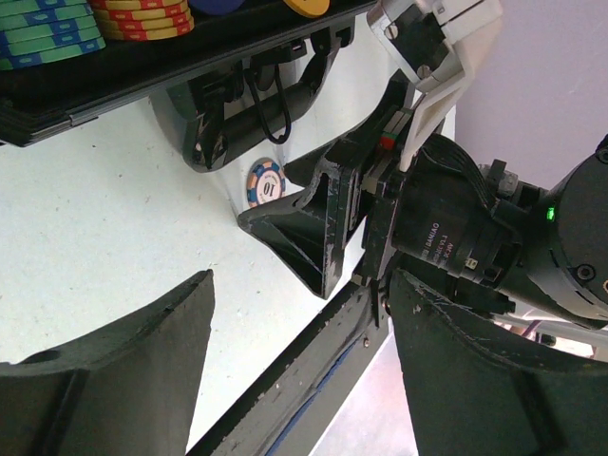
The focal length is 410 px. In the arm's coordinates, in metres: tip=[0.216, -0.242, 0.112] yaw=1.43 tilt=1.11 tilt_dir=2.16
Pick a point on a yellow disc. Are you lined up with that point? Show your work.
Yellow disc: at (139, 35)
Spot straight below the gripper: (126, 239)
Gap right in the image: about -0.014 m (as if seen from straight overhead; perspective puts the point's pixel right of the landing spot)
Gap up in the image: about 0.089 m
Image right, in the arm's axes = (cos(yaw), sin(yaw)) = (cos(1.43), sin(1.43)) = (0.140, 0.990)
Image up, in the arm's axes = (-sin(yaw), cos(yaw)) = (-0.990, 0.140)
Move = gap right * image right + gap up * image up = -0.014 * (0.140, 0.990) + 0.089 * (-0.990, 0.140) = (-0.090, -0.001) m
Goal = tip + move = (0.216, -0.242) + (-0.090, -0.001) = (0.126, -0.243) m
Distance to move = sqrt((-0.090)^2 + (-0.001)^2) = 0.090 m
Lined up (within 0.02 m)? 0.090 >= 0.02, so no
